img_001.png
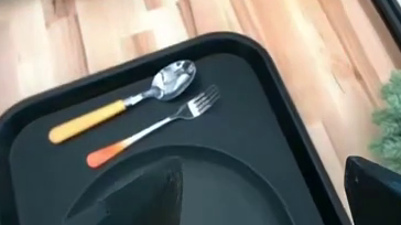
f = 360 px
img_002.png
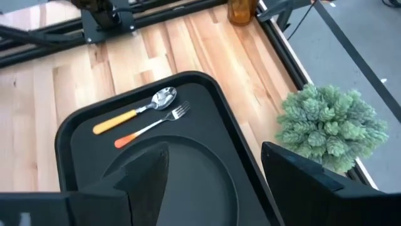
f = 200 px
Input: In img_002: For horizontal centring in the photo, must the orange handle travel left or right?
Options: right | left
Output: right
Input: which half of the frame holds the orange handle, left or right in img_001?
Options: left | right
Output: left
